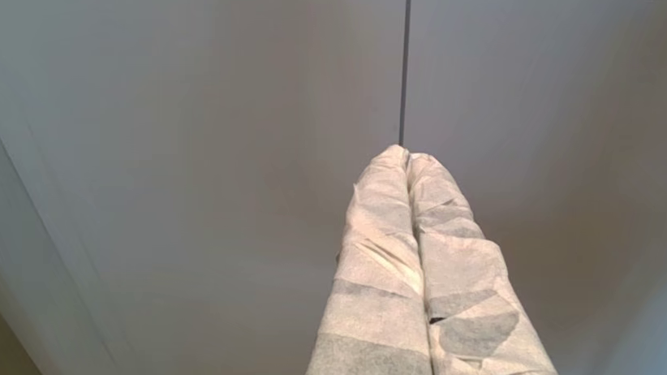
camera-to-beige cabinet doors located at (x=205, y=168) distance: 0.680 m
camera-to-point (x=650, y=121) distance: 0.513 m
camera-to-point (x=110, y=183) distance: 0.744 m
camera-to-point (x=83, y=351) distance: 1.084 m
